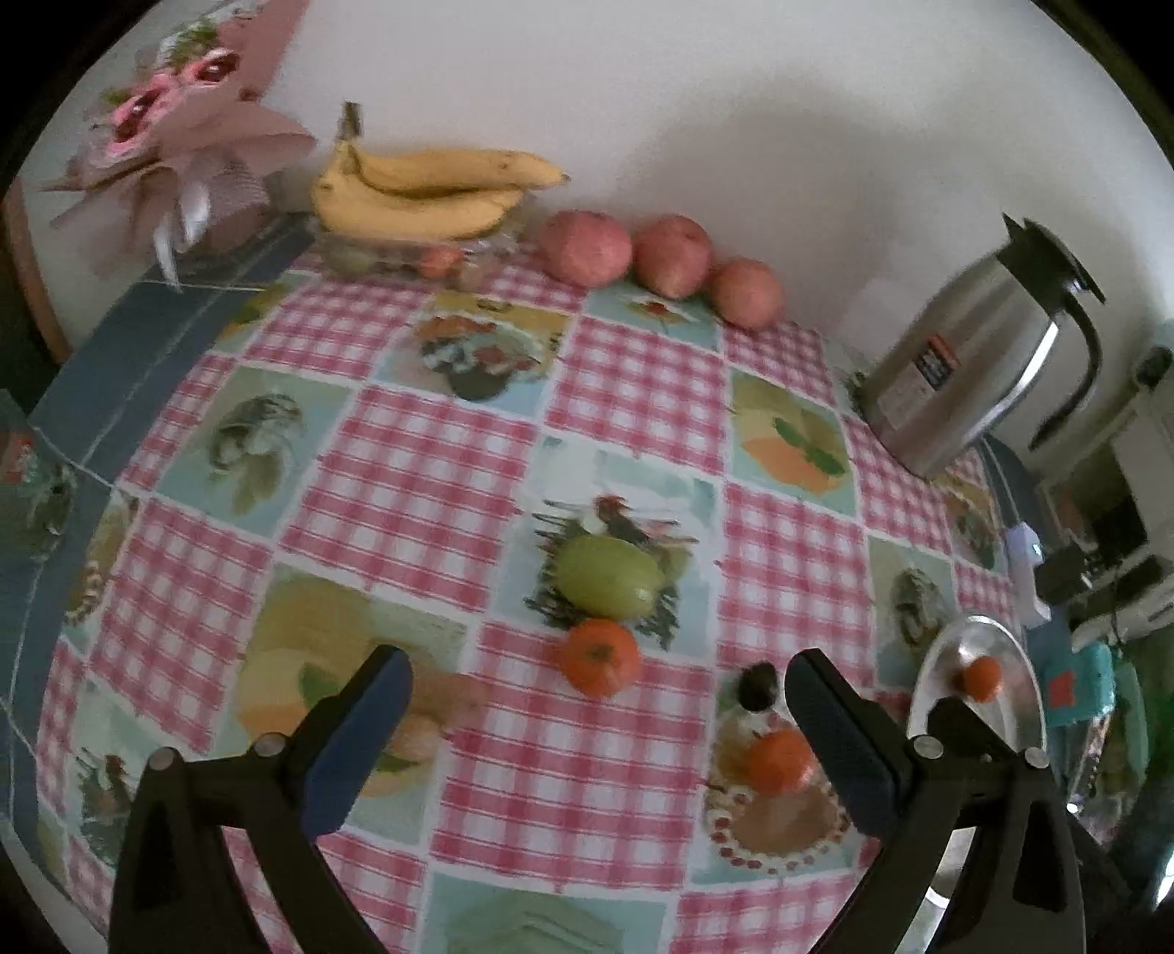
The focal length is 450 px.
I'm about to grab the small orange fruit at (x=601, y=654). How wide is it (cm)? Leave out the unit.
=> 4
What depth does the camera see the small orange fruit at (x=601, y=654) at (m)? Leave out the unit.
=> 0.19
